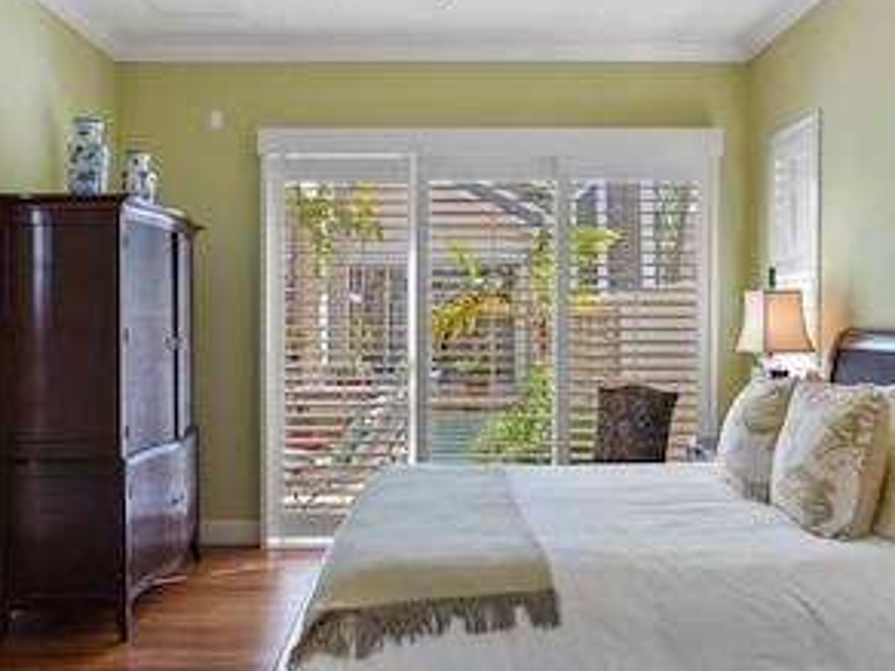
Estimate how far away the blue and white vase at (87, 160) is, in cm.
412.9
